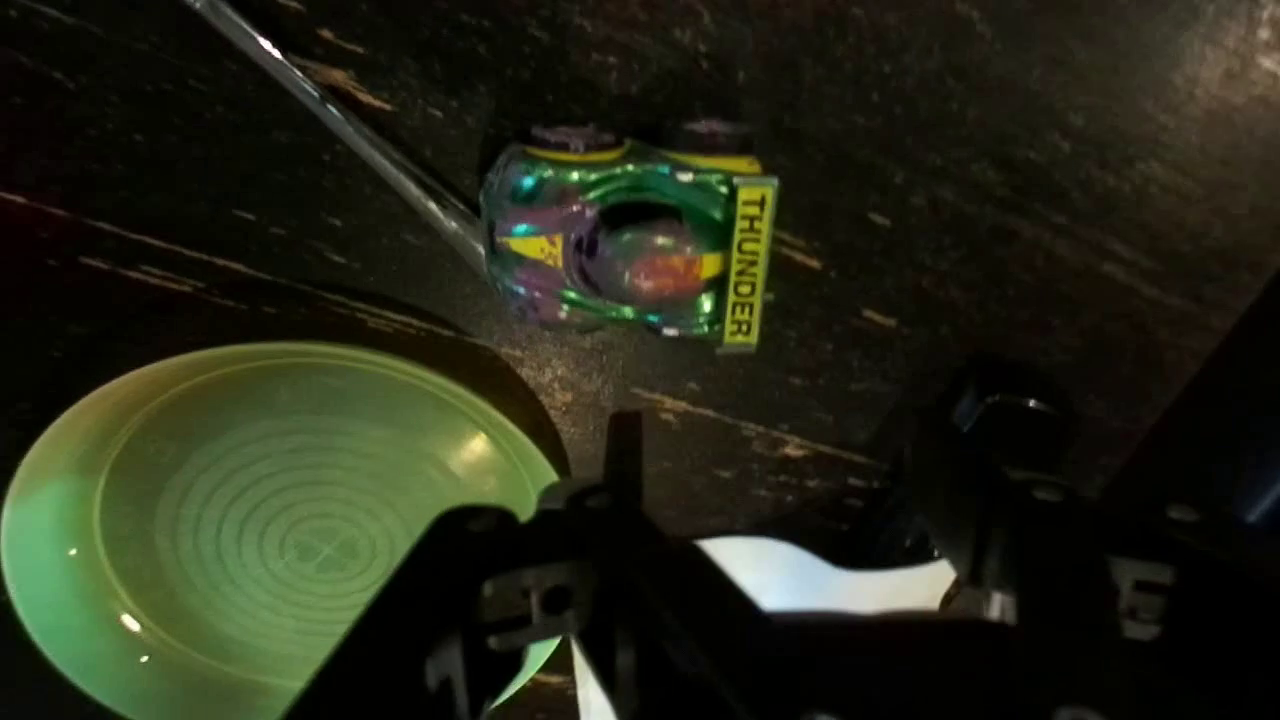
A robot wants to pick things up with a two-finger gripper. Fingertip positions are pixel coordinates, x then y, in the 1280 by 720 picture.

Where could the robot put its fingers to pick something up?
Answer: [[619, 345], [626, 96]]

